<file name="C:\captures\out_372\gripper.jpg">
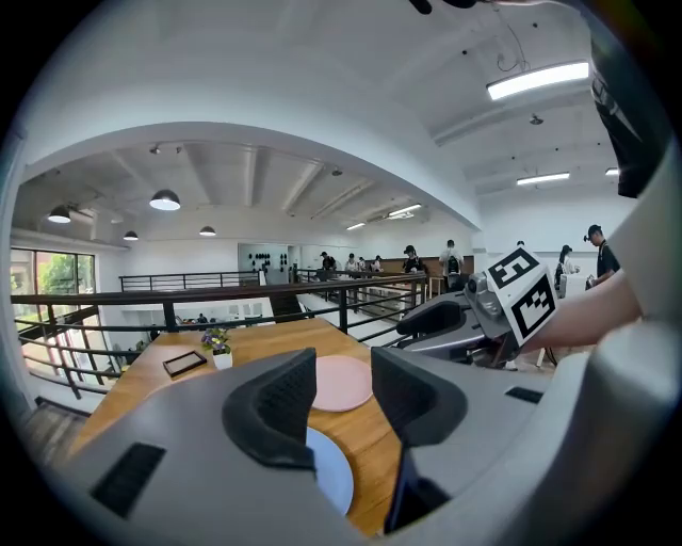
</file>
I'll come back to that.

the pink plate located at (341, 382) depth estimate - 44 centimetres
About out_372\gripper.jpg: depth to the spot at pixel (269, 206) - 548 centimetres
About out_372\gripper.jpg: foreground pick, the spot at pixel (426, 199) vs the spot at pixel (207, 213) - The spot at pixel (426, 199)
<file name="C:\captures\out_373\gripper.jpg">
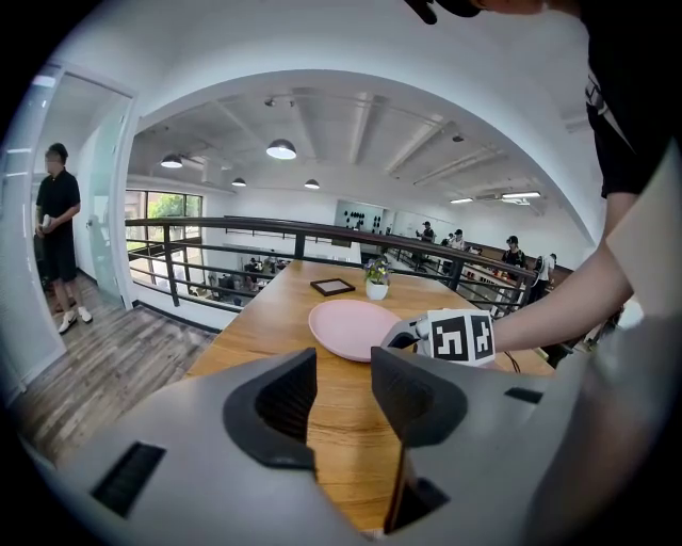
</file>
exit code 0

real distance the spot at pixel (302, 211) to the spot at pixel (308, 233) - 540 centimetres
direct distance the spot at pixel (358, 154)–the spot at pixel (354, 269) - 550 centimetres
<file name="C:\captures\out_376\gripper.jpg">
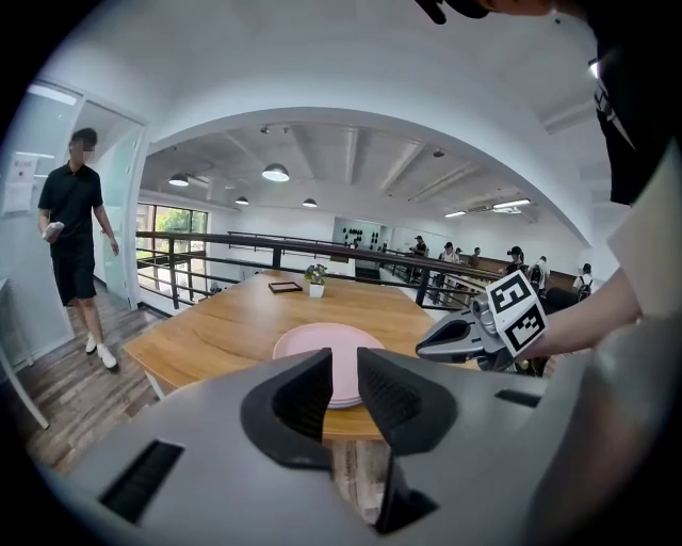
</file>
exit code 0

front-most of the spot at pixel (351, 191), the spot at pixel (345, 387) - The spot at pixel (345, 387)
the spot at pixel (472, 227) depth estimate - 487 centimetres
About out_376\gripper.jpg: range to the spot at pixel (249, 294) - 65 centimetres
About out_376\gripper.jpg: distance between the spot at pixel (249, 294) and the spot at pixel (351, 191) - 615 centimetres
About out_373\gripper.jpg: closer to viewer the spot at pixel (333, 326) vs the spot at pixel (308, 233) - The spot at pixel (333, 326)
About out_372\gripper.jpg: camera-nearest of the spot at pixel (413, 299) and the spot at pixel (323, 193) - The spot at pixel (413, 299)
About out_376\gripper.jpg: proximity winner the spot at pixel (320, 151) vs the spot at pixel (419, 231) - The spot at pixel (320, 151)
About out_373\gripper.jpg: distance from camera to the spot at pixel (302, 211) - 585 centimetres
